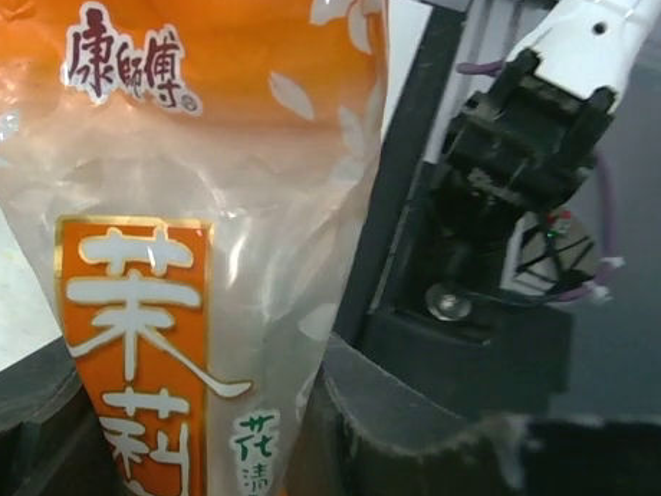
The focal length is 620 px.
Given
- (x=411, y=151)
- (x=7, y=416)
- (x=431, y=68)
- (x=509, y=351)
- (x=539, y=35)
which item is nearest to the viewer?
(x=7, y=416)

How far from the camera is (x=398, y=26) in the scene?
0.621 meters

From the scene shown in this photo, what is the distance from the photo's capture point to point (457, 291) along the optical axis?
0.468m

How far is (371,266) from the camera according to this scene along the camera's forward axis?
1.557ft

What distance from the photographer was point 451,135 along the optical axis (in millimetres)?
401

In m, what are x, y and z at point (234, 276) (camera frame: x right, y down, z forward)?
(-0.012, 0.004, 0.078)

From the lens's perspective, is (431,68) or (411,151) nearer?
(411,151)

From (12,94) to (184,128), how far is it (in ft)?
0.075

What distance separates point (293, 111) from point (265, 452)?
48 mm

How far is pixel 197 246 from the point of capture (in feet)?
0.251

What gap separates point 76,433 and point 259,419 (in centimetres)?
2.5

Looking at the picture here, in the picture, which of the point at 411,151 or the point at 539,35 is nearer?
the point at 539,35

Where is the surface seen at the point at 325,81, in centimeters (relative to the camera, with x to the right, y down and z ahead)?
(-0.1, -2.0, 7.5)

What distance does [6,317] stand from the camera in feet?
1.296

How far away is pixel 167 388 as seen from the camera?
0.270 feet

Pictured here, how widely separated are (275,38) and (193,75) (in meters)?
0.011

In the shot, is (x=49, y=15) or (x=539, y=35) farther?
(x=539, y=35)

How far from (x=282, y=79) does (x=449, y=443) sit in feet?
0.156

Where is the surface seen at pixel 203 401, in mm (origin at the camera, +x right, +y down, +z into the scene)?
(-17, 21, 83)

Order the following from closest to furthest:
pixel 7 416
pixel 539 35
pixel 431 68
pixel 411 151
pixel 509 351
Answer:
pixel 7 416, pixel 539 35, pixel 509 351, pixel 411 151, pixel 431 68

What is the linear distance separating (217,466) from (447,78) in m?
0.554

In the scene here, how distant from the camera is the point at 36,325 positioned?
1.300 feet

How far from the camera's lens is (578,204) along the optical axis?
543mm
